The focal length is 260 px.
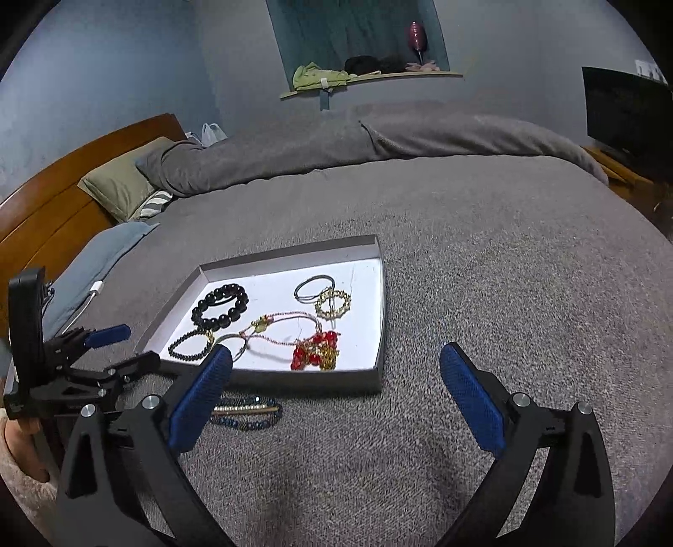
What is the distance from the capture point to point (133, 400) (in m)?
0.216

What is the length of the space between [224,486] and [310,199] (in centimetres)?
55.6

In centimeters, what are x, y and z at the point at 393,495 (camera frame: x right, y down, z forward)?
(4.2, 15.1, 12.7)

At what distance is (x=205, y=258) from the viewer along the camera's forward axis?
0.472 meters

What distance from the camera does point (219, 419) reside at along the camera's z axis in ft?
0.628

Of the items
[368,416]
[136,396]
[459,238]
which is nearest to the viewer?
[368,416]

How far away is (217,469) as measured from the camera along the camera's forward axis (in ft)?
0.517

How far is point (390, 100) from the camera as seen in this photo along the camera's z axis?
1812 mm

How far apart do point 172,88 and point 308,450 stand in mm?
2428

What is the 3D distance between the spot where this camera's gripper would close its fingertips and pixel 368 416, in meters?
0.083

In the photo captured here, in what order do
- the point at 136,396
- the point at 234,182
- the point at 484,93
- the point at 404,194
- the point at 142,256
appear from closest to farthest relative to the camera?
the point at 136,396 → the point at 404,194 → the point at 142,256 → the point at 234,182 → the point at 484,93

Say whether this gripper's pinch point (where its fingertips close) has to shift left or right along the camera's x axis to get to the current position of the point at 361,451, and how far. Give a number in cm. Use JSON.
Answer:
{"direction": "right", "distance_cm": 1.9}

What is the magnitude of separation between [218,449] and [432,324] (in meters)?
0.224

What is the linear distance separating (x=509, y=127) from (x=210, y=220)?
93.1 centimetres

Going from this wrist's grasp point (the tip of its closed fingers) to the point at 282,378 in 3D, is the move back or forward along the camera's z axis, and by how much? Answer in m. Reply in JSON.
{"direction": "forward", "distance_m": 0.059}

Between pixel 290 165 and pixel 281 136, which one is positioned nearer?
pixel 290 165

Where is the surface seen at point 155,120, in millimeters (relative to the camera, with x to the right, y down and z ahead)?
(-1228, -1068, 1228)

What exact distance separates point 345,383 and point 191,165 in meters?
1.192

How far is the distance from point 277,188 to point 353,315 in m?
0.563

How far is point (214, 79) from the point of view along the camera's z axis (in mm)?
1782

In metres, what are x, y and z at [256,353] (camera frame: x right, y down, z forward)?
(-0.080, 0.080, 0.253)

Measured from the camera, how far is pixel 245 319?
11.89 inches

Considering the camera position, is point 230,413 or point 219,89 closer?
point 230,413

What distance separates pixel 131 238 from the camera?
2.346 ft

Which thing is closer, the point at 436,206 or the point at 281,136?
the point at 436,206

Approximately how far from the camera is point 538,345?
168 mm

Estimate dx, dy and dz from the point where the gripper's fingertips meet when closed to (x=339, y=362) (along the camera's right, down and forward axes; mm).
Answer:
(4, 40, 92)
